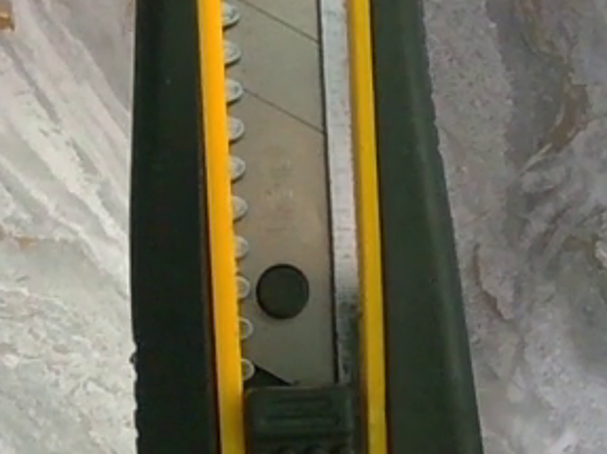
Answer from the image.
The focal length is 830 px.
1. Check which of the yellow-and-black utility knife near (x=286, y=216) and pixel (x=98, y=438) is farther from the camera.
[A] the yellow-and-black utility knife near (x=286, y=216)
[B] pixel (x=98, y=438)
[B]
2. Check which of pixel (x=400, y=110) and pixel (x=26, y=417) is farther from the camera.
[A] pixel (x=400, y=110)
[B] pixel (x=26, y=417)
[B]
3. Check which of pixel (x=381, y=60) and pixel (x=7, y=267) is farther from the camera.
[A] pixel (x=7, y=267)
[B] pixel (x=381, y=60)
[A]
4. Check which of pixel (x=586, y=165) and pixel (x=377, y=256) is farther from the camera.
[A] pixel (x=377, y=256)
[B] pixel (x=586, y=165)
[B]
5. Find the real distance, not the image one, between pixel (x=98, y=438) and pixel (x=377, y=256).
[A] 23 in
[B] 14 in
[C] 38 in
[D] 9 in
[D]
